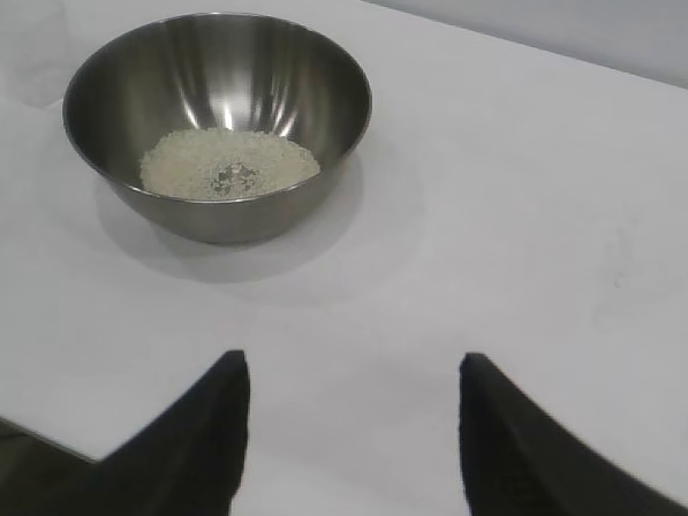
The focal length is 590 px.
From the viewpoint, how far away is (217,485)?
9.9 cm

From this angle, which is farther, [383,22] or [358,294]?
[383,22]

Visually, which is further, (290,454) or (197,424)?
(290,454)

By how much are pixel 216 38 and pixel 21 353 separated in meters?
0.284

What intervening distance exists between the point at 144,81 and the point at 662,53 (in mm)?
520

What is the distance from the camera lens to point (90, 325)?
1.283 ft

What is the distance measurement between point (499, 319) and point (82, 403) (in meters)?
0.271

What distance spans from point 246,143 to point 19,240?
18.5 cm

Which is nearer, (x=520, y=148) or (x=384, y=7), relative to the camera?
(x=520, y=148)

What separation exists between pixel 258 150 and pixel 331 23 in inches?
8.93

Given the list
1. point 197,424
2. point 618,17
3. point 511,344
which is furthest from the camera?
point 618,17

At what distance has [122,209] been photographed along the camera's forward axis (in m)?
0.454

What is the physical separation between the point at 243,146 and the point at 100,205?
122 mm

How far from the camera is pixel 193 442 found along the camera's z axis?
86 millimetres

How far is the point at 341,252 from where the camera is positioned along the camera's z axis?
44.1 cm

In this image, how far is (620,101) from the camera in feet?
1.922

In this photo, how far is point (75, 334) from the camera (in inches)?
15.20

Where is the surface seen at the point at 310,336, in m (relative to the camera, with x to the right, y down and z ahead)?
(-0.022, 0.052, 0.394)

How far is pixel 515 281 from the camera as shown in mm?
434

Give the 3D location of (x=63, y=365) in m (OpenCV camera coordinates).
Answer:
(-0.171, 0.066, 0.372)

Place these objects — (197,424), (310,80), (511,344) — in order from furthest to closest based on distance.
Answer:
(310,80)
(511,344)
(197,424)

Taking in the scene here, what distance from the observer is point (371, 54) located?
0.609m

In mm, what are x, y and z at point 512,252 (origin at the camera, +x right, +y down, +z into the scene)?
(129, -4, 451)
